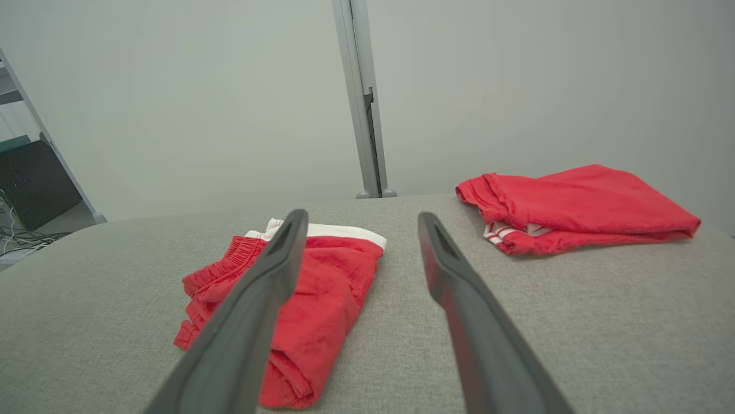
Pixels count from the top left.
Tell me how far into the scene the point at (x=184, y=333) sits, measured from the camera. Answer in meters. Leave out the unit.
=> 0.231
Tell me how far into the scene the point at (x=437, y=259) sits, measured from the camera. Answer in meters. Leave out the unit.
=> 0.083
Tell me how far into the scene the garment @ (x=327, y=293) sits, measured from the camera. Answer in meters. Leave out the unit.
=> 0.216
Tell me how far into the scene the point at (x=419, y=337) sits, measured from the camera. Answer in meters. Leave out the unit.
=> 0.213
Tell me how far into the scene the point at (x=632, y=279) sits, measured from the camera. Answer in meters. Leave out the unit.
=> 0.234
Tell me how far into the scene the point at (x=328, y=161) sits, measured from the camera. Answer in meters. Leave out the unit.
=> 0.738
